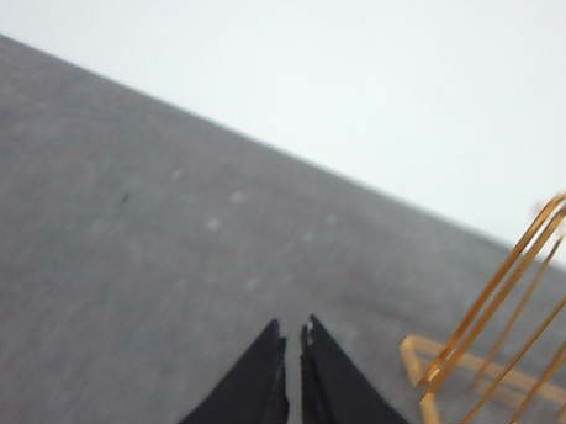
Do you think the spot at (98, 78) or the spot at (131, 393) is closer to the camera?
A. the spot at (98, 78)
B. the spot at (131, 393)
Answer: B
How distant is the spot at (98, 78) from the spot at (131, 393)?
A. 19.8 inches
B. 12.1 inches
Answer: A
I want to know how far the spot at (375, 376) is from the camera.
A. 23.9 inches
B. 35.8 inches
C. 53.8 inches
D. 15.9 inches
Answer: D
